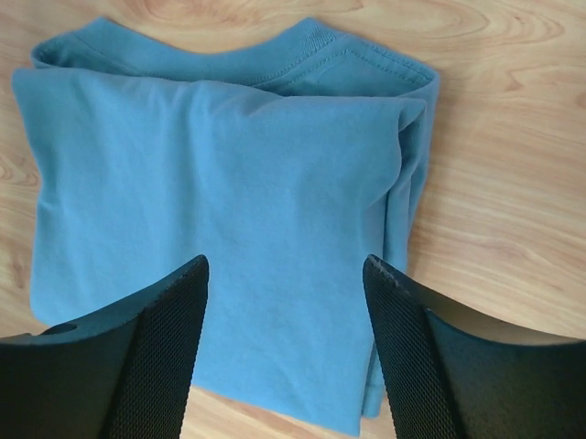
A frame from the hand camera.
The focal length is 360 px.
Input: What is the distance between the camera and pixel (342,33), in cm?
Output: about 18.7 cm
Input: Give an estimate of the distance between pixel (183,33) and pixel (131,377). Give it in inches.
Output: about 8.4 in
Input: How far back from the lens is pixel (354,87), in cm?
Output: about 19.1 cm
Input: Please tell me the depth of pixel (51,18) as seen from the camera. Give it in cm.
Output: about 25.1 cm
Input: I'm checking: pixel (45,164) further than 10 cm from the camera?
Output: yes
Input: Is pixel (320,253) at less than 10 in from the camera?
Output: yes
